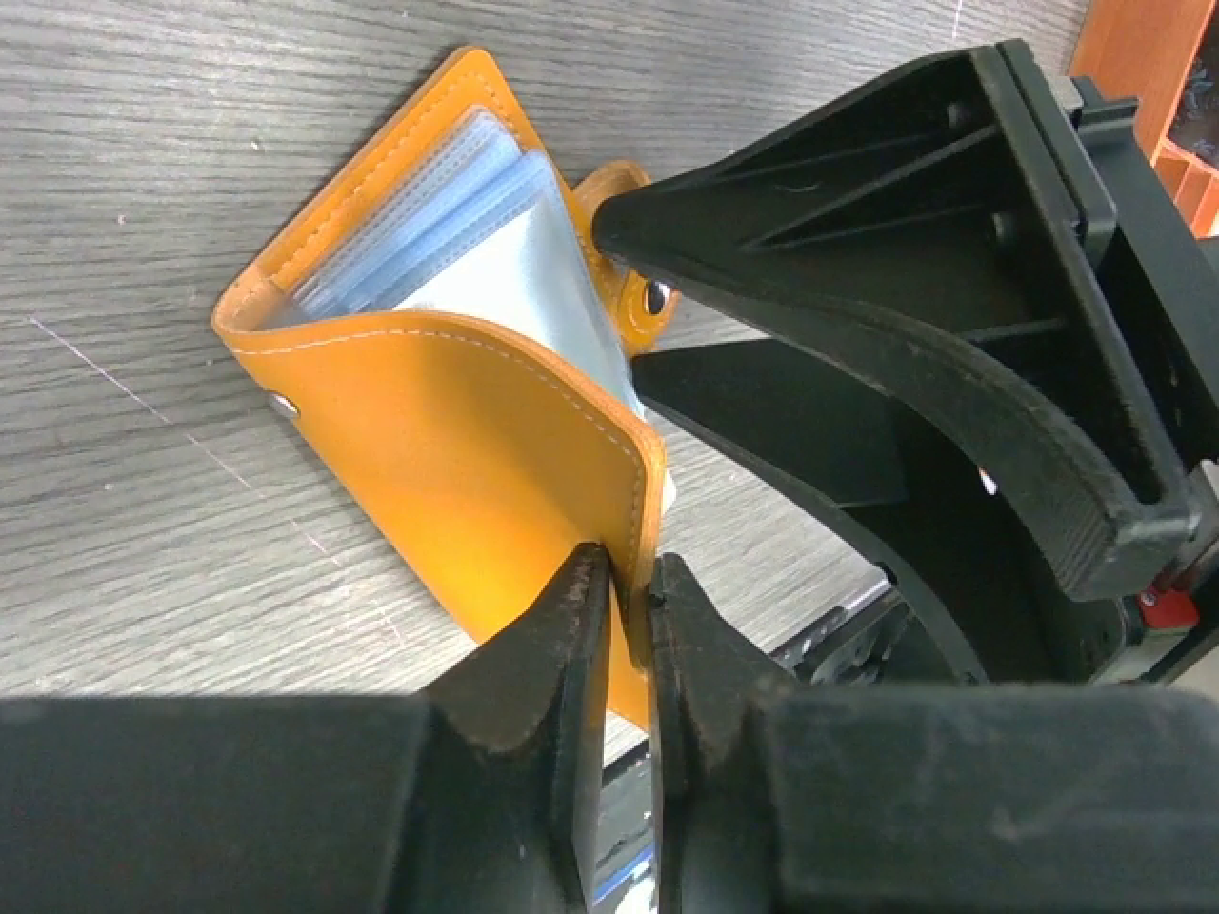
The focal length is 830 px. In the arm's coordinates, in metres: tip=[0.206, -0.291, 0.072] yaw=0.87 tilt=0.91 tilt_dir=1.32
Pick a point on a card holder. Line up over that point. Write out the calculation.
Card holder: at (492, 457)
Spot straight below the gripper: (426, 456)
Error right in the picture ≈ -0.015 m, ignoring height (the point only appears right of the landing spot because of the viewpoint)
Error up in the picture ≈ 0.023 m
Picture right, in the arm's axes = (cos(yaw), sin(yaw)) = (cos(0.87), sin(0.87)) = (0.645, 0.764)
Picture up, in the arm's axes = (-sin(yaw), cos(yaw)) = (-0.764, 0.645)
Move = error right * picture right + error up * picture up = -0.015 * (0.645, 0.764) + 0.023 * (-0.764, 0.645) = (-0.027, 0.003) m
Target = tip + move = (0.206, -0.291) + (-0.027, 0.003) = (0.179, -0.288) m
Distance to move = sqrt((-0.027)^2 + 0.003^2) = 0.027 m
Lined up before the move (within 0.02 m)? 0.027 >= 0.02, so no
